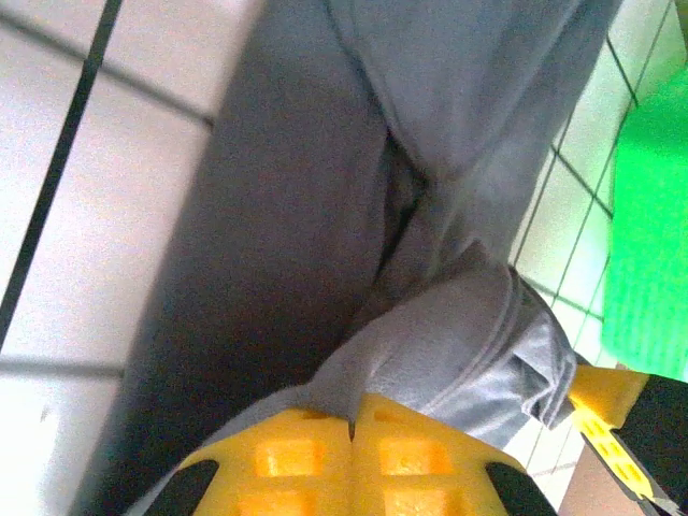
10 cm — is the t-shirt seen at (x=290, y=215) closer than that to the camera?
No
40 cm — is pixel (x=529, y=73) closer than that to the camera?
Yes
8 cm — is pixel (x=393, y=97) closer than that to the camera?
No
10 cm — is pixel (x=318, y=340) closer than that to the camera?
No
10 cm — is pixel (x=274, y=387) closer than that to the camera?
No
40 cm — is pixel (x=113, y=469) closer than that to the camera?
Yes
